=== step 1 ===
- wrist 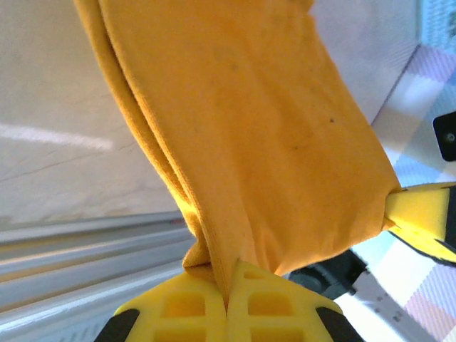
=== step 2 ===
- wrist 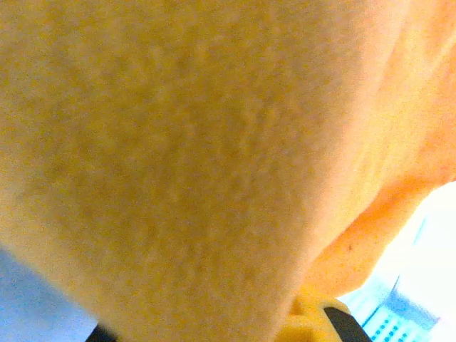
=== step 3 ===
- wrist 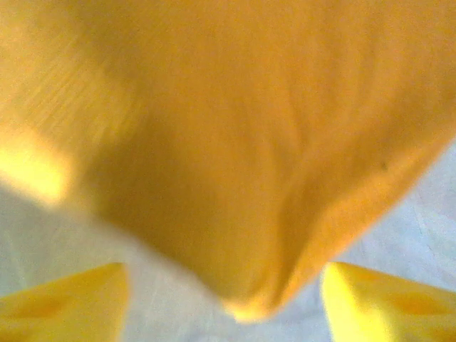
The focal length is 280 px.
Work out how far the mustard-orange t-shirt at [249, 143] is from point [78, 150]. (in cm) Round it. approx. 6 cm
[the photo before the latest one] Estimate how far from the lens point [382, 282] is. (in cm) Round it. approx. 44 cm
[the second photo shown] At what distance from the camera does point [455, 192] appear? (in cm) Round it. approx. 37 cm
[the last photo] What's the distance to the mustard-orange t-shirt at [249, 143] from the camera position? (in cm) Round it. approx. 11 cm
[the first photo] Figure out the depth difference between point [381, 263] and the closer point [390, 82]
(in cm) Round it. approx. 9 cm
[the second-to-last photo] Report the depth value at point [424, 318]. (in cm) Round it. approx. 52 cm
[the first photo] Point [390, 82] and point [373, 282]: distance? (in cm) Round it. approx. 40 cm
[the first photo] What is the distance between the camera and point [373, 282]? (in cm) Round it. approx. 40 cm
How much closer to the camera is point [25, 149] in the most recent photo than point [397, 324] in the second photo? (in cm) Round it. 42 cm
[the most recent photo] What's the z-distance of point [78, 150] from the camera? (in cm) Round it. approx. 8 cm
